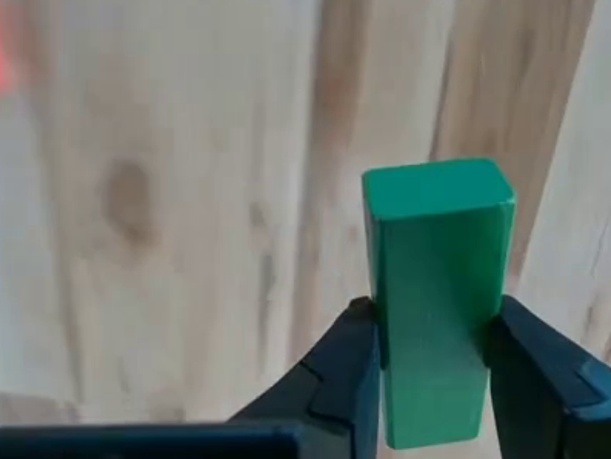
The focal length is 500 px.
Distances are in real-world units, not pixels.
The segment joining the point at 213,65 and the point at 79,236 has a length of 87 mm.
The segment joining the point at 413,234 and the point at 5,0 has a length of 169 mm.
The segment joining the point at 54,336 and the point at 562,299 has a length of 212 mm.
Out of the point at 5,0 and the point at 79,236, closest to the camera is the point at 5,0.
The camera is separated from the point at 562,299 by 187 mm.
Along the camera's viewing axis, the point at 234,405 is 230 mm out.
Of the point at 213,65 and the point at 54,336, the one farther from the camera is the point at 54,336.
